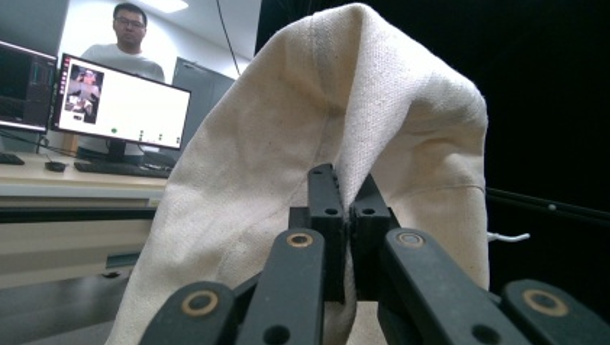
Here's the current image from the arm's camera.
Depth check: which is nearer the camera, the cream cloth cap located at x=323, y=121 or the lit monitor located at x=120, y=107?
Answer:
the cream cloth cap
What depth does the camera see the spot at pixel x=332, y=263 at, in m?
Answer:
about 0.082m
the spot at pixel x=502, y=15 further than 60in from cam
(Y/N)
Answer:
N
